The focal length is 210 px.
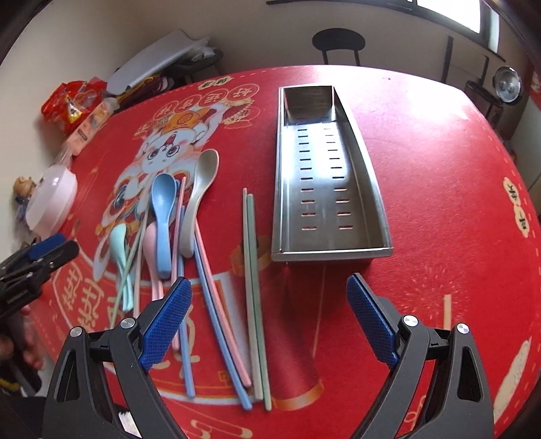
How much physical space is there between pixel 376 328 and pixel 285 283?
0.116 m

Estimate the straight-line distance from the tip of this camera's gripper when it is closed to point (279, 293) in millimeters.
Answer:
61

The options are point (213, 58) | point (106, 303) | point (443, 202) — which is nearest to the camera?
point (443, 202)

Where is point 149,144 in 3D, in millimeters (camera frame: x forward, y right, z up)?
(364, -244, 167)

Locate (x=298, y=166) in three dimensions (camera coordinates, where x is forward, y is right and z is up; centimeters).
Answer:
(24.8, 3.9, 7.2)

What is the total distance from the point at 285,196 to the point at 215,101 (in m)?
0.318

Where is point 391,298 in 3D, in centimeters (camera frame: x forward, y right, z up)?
(15.7, 11.3, -6.7)

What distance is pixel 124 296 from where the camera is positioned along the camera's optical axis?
0.203 metres

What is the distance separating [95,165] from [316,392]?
0.654 meters

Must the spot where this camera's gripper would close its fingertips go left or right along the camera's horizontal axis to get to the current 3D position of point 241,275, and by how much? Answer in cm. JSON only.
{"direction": "left", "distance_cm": 2.5}

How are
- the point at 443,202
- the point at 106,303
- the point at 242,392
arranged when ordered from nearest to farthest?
the point at 242,392, the point at 443,202, the point at 106,303

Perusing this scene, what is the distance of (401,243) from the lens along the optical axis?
178mm

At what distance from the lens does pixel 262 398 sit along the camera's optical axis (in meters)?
0.137

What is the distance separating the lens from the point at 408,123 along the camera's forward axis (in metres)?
0.253

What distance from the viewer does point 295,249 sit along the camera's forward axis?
0.649 feet

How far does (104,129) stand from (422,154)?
3.022 ft

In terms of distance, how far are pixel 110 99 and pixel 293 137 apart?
893 mm

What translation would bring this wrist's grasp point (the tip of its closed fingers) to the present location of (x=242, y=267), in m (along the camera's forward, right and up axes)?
(0.074, -0.025, -0.006)

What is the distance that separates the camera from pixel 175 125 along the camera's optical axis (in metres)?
0.374

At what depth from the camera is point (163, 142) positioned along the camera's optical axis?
353 mm

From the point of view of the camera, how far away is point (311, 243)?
19.8cm

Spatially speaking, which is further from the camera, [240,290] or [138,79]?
[138,79]

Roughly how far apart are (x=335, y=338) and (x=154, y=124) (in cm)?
53.6

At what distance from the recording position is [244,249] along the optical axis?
0.206 m

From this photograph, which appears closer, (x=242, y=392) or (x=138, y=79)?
(x=242, y=392)

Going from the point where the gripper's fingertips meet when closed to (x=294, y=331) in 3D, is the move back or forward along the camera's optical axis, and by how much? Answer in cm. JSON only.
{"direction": "forward", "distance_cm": 3.6}

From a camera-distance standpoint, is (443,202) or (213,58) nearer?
(443,202)
